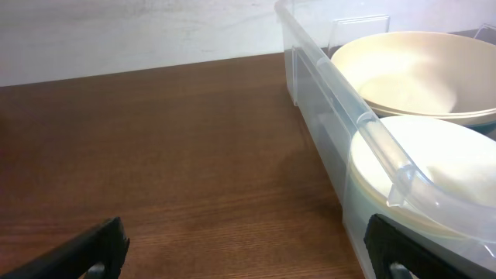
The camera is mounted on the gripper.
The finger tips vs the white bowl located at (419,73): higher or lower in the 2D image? Lower.
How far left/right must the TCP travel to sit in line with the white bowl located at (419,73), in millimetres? 249 mm to the right.
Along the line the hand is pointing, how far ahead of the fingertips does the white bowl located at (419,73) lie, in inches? 11.7 in.
